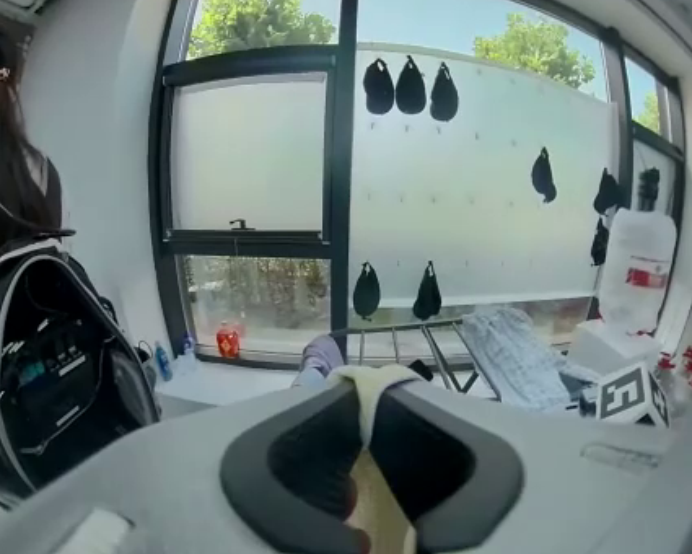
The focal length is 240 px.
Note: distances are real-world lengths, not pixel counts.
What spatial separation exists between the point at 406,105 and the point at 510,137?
0.55m

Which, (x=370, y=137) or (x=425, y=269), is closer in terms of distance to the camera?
(x=370, y=137)

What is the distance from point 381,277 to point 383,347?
16.94 inches

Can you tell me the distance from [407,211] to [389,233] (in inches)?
5.30

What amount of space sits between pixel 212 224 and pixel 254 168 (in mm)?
335

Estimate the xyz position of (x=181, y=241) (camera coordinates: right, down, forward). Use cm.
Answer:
(-80.2, -15.9, 108.0)

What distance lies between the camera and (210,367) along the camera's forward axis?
49.31 inches

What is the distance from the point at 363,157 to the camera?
1010mm

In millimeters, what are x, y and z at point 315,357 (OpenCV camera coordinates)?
(-91, 236, 705)

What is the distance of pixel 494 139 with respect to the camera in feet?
3.11

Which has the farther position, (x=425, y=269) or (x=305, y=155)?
(x=425, y=269)

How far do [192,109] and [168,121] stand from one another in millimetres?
132

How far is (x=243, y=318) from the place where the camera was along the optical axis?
4.287ft

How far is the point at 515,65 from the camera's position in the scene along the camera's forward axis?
819mm

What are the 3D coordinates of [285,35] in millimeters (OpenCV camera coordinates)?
(-299, -1097, 817)

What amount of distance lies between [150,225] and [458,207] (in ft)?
4.90

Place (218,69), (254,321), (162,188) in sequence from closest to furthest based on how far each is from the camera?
(218,69), (162,188), (254,321)

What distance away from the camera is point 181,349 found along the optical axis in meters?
1.27

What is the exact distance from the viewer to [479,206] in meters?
1.05

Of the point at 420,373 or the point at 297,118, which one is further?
the point at 420,373

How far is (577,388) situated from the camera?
423 millimetres

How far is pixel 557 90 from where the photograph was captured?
82.5cm

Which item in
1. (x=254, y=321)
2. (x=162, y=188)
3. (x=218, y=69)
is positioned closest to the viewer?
(x=218, y=69)
